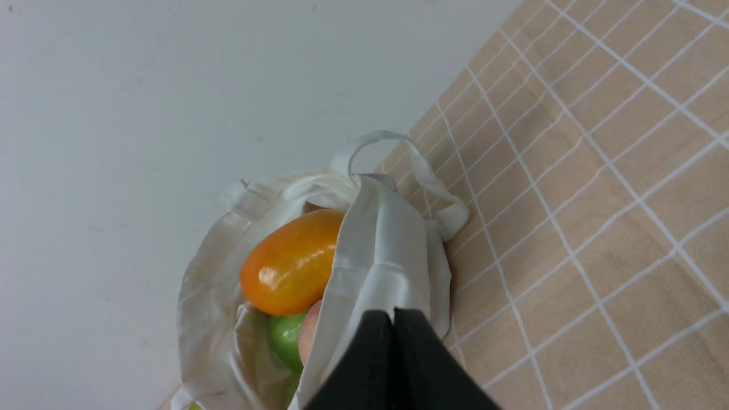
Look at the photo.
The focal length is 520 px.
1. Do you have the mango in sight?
yes
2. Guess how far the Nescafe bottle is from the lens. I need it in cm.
I don't see a Nescafe bottle.
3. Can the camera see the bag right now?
yes
